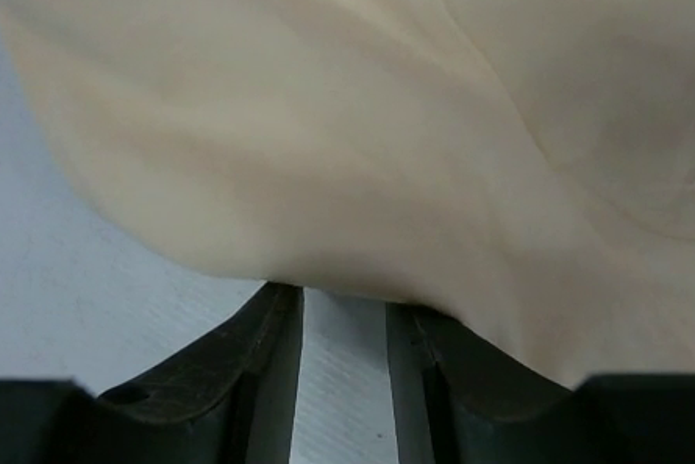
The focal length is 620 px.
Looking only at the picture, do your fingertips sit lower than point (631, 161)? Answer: yes
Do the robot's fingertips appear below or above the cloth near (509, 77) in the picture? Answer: below
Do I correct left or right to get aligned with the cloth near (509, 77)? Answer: right
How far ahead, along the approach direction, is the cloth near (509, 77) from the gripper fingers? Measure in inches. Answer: 0.7
